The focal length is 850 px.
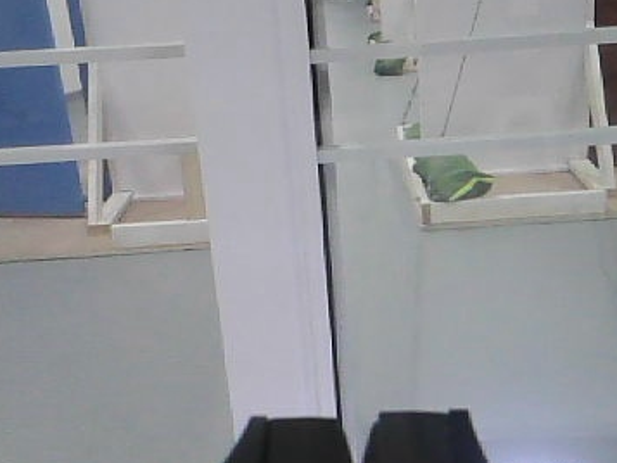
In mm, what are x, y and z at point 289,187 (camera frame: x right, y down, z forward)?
(-12, -29, 566)

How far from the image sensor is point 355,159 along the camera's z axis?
1.864ft

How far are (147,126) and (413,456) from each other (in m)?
0.50

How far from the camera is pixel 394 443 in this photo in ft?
0.33

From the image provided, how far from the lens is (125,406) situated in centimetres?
66.5

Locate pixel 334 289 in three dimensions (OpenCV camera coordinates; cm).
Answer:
(1.8, 4.1, 59.4)

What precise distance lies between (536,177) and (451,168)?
5.7 centimetres

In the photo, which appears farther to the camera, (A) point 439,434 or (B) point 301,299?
(B) point 301,299

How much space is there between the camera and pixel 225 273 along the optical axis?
0.59 meters

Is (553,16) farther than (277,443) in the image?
Yes

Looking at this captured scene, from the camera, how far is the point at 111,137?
1.922 feet

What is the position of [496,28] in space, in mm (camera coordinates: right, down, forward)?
(119, -128, 540)

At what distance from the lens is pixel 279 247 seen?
1.899ft

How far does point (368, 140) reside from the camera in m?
0.56

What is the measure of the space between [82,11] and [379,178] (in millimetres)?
226

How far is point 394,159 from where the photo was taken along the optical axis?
1.872 feet

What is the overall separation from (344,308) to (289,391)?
2.87 inches

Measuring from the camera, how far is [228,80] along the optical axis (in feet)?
1.79

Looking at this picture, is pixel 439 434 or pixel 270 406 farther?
pixel 270 406

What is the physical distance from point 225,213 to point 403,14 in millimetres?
173

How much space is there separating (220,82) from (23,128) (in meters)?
0.15
